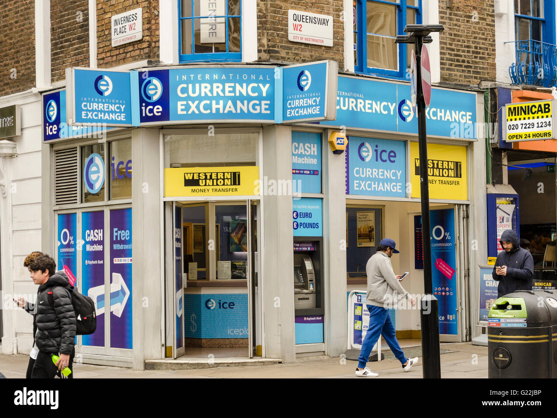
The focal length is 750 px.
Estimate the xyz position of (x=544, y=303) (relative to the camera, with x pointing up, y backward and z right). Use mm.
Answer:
(-1042, -8293, 2935)

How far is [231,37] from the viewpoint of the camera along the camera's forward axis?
12.0 meters

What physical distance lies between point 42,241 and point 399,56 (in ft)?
23.8

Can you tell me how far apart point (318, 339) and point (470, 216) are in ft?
13.3

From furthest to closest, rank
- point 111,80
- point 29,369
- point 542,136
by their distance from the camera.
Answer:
1. point 542,136
2. point 111,80
3. point 29,369

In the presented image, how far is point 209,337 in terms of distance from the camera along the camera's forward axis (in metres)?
12.5

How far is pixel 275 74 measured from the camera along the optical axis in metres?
11.6

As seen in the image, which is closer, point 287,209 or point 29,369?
point 29,369

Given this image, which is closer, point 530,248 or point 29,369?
point 29,369

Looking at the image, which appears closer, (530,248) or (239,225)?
(239,225)

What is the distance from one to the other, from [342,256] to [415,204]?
2713mm

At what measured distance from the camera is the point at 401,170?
1328 cm

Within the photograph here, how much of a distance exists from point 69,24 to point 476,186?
8.00 m

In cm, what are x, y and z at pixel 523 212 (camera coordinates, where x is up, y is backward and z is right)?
(-8, -1587, 517)

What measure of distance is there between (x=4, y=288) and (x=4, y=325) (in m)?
0.70

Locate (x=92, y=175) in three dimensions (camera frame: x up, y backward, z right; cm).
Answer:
(57, -1283, -319)

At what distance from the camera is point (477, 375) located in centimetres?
992

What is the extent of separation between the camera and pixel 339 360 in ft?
38.7

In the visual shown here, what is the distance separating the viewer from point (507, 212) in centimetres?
1430

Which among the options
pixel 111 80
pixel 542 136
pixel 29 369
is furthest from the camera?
pixel 542 136

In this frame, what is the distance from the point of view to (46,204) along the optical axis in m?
13.4

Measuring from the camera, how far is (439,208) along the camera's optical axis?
14152 mm

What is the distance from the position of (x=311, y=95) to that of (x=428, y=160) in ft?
10.9
